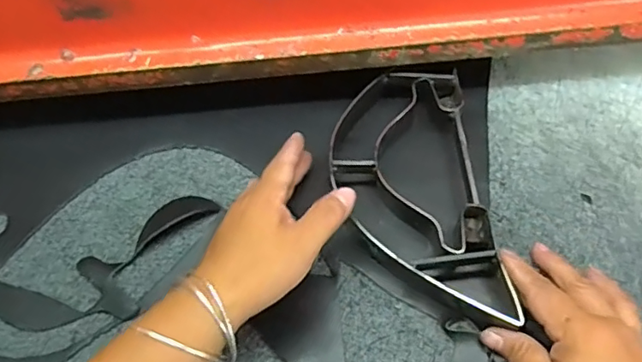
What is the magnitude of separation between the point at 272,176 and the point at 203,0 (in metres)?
0.148

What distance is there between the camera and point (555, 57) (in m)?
0.508

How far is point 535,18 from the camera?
0.437 meters

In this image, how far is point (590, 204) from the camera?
427mm

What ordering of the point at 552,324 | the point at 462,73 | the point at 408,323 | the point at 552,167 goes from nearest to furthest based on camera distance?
the point at 552,324 < the point at 408,323 < the point at 552,167 < the point at 462,73

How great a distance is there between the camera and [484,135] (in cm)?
46.9

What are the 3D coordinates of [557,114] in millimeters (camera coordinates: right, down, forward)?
(210, -59, 474)

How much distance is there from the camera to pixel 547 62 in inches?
19.85

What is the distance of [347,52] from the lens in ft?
1.456

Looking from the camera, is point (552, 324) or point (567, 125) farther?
point (567, 125)

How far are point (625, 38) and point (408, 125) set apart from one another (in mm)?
194

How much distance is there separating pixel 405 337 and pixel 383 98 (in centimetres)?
20.5

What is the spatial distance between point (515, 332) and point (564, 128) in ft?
0.650

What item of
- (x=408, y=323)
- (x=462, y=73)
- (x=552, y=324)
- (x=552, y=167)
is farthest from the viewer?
(x=462, y=73)

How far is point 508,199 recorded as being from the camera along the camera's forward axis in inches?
17.18

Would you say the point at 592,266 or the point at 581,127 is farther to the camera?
the point at 581,127

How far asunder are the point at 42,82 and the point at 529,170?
40.9cm

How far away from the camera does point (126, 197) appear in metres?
0.467

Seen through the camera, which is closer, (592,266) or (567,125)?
(592,266)

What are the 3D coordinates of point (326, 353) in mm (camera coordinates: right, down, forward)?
(4, 121, 386)

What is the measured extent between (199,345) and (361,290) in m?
0.131

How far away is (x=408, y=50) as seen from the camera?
1.463ft

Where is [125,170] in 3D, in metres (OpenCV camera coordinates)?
(-0.170, -0.009, 0.478)
